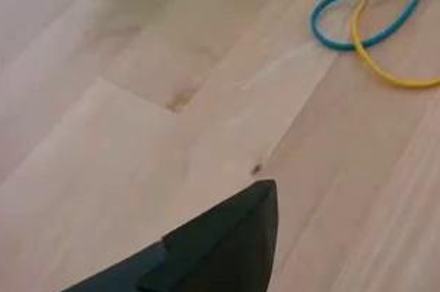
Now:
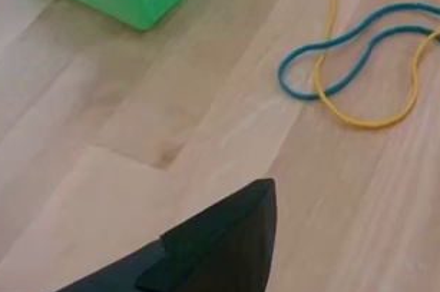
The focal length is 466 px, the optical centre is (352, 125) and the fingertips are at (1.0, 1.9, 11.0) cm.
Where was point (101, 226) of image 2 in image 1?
[102, 167]
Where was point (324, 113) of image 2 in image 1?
[360, 67]
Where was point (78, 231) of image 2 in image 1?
[79, 168]
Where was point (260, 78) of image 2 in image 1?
[291, 23]
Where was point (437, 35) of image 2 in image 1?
out of view
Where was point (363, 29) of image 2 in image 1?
out of view
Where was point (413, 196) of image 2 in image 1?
out of view
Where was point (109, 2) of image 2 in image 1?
out of view
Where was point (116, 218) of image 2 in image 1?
[120, 159]
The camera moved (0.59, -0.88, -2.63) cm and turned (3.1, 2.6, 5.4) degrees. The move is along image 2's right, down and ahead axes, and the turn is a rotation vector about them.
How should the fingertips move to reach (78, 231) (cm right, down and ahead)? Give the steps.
In image 1: (79, 168)
Lens distortion: small
Without the rotation = (79, 168) rotated by (-3.1, -2.6, -5.4) degrees = (54, 223)
Parallax in x = 54 - 78 = -24 px
Pixels from centre = 54 - 352 = -298 px
Depth = (focal length * move right - pixels from centre * move ahead) / parallax = (466 * 0.59 - (-298) * (-2.63)) / (-24) = (274.94 - 783.74) / (-24) = -508.8 / (-24) = 21.2 cm
Right of the camera ~ -12.6 cm
Down from the camera ~ 4.9 cm
Offset = (right, down, depth) - fingertips = (-12.6, 4.9, 21.2) - (1.0, 1.9, 11.0) = (-13.6, 3.0, 10.2) cm
Between the fingers? no
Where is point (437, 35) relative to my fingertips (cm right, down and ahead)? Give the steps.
In image 1: out of view, so can't triangulate
Depth ~ 25.2 cm
Right of the camera = (x - centre x) * depth / focal length = (437 - 352) * 25.2 / 466 = 4.6 cm
Down from the camera = (y - centre y) * depth / focal length = (35 - 125) * 25.2 / 466 = -4.9 cm
Offset = (right, down, depth) - fingertips = (4.6, -4.9, 25.2) - (1.0, 1.9, 11.0) = (3.6, -6.8, 14.2) cm
Between the fingers? no
